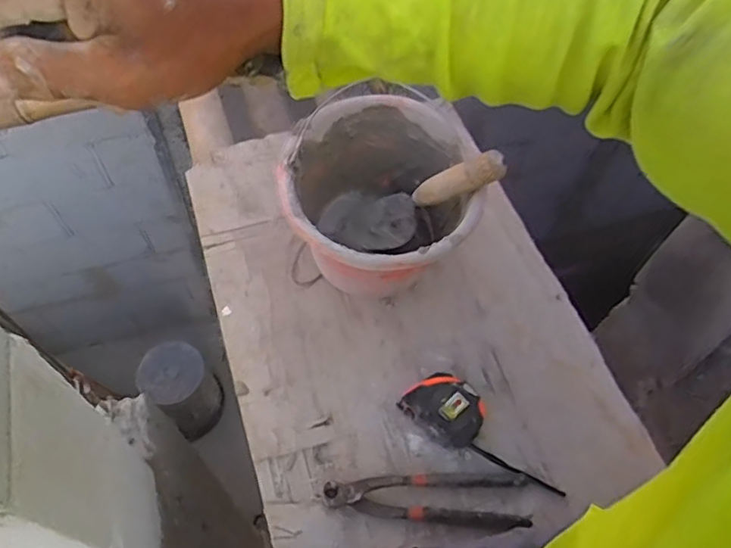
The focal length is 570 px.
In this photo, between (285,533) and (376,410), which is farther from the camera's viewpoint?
(376,410)

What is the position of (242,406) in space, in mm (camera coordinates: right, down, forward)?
(-146, 157, 660)

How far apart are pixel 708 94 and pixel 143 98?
0.230 meters

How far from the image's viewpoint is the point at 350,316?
719 mm

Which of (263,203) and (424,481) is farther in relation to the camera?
(263,203)

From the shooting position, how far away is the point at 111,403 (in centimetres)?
76.0

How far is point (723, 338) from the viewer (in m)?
0.820

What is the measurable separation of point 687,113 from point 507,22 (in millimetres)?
86

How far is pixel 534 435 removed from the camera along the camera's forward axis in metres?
0.674

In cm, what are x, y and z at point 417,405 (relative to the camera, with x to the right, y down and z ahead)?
(5.8, 14.7, 64.0)

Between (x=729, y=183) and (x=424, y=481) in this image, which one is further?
(x=424, y=481)

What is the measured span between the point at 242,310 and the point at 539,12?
1.769 feet

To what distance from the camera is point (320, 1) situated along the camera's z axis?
9.35 inches

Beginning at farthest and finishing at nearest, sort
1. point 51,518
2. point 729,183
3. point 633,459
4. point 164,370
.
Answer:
point 164,370, point 633,459, point 51,518, point 729,183

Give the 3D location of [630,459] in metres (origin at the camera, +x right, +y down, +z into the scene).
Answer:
(0.296, 0.209, 0.659)

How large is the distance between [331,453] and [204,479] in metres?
0.580

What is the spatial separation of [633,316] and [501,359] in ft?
1.116

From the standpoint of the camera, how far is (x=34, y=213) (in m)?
1.911

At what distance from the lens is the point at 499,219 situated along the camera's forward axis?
81.0 cm

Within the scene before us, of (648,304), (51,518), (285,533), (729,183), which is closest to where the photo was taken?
(729,183)

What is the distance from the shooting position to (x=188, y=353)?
2.228m

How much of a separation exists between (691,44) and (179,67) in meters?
0.215

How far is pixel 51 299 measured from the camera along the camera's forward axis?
2184mm
